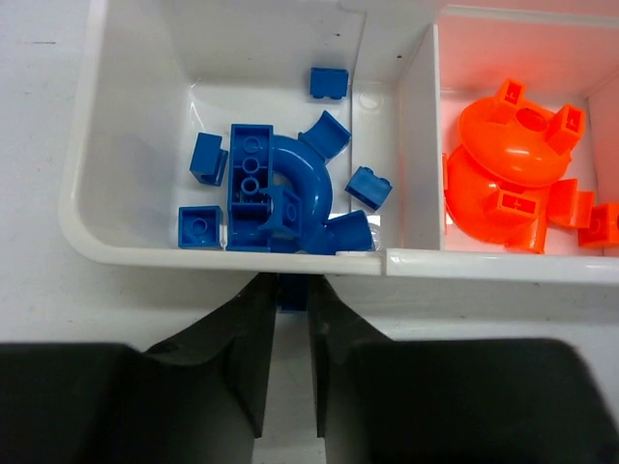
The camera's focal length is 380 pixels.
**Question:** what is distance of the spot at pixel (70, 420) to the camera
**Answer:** It's 0.030 m away.

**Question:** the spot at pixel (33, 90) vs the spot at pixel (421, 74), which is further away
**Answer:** That's the spot at pixel (33, 90).

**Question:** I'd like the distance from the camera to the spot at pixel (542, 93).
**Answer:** Estimated at 0.160 m.

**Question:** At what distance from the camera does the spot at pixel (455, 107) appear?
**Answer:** Estimated at 0.162 m.

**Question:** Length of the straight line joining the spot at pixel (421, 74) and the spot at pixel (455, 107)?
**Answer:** Around 0.034 m, point to point.

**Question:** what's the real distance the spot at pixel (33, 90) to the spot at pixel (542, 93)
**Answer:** The distance is about 0.217 m.

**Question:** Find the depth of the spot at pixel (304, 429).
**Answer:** It's 0.143 m away.

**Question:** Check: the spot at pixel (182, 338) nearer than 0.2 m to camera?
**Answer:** yes

